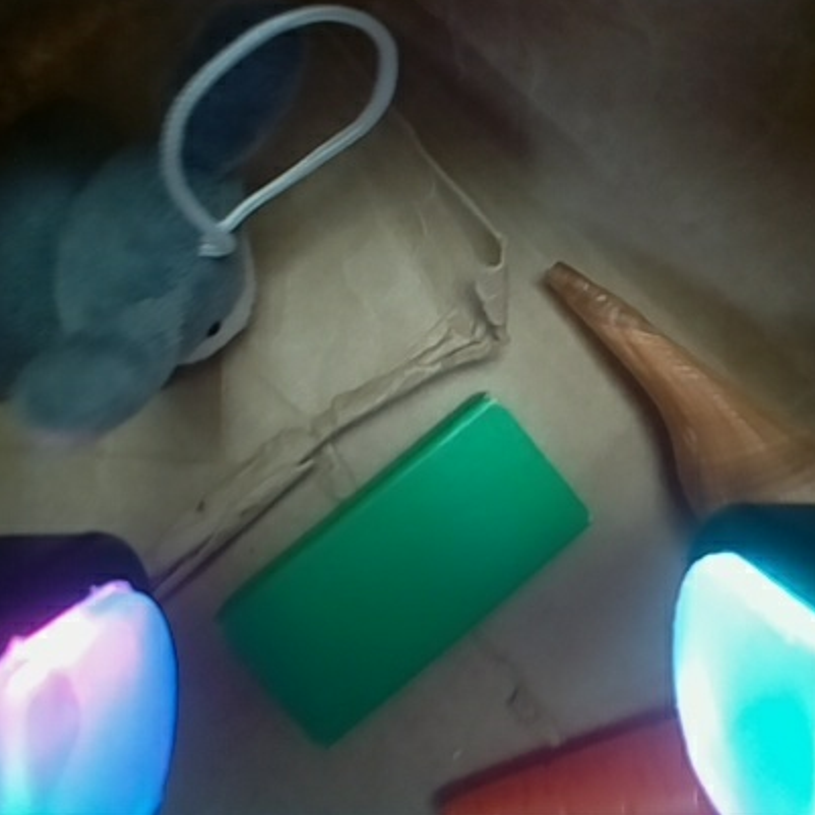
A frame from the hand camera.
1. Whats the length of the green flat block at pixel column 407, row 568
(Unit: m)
about 0.061 metres
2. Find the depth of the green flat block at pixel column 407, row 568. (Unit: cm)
about 11.4 centimetres
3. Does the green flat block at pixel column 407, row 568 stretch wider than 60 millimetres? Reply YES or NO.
NO
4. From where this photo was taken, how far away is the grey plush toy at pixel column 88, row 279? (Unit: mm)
about 90 millimetres
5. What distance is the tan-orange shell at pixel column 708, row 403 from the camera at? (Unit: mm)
about 114 millimetres
